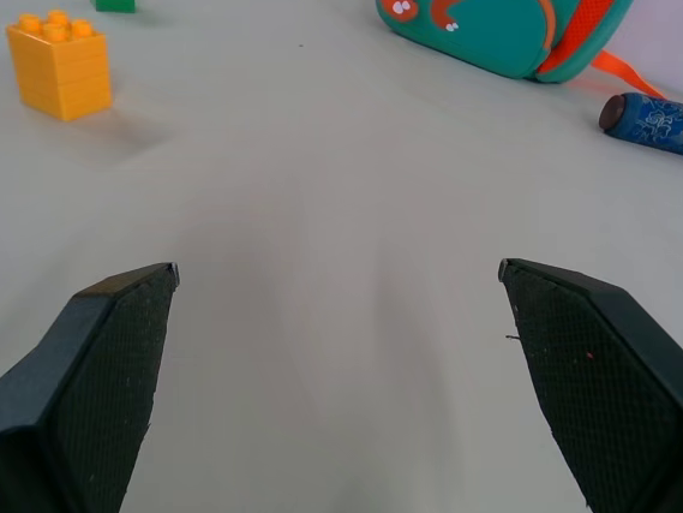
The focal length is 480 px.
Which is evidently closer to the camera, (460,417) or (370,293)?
(460,417)

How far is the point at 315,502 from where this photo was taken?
0.109 m

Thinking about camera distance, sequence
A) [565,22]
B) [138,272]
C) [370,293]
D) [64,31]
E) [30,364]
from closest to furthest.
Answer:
[30,364], [138,272], [370,293], [64,31], [565,22]

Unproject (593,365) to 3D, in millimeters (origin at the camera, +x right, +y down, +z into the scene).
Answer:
(38, 17, 73)

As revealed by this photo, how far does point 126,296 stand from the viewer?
0.077m

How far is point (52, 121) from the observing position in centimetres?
21.8

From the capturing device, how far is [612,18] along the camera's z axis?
0.425 meters

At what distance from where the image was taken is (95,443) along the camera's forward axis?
0.064 m

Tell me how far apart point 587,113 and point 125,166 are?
382 millimetres

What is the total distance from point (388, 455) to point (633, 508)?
0.067 m

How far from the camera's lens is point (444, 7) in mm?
462

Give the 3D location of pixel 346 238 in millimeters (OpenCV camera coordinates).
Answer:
(2, -8, 193)

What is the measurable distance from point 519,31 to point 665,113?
0.147 metres

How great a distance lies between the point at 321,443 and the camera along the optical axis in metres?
0.122

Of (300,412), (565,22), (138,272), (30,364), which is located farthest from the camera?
(565,22)

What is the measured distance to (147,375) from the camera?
0.273 ft

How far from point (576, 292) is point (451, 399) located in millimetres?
72

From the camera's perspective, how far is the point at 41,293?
13.7cm

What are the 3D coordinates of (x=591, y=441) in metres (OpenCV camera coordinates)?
(0.038, 0.028, 0.074)

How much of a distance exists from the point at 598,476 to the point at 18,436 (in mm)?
79

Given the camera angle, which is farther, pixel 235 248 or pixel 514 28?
pixel 514 28

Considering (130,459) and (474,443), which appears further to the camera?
(474,443)

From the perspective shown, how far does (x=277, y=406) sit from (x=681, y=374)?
91 mm
